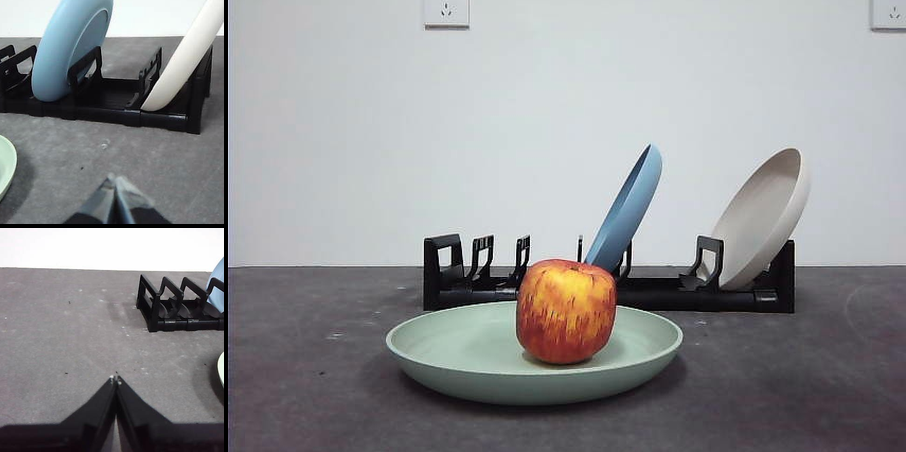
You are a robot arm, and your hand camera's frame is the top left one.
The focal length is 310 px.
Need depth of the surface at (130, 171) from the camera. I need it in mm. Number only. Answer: 332
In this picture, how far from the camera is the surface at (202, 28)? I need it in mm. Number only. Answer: 300
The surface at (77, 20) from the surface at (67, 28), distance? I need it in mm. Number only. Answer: 16
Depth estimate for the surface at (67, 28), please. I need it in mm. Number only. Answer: 357
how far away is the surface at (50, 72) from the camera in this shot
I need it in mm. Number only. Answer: 386
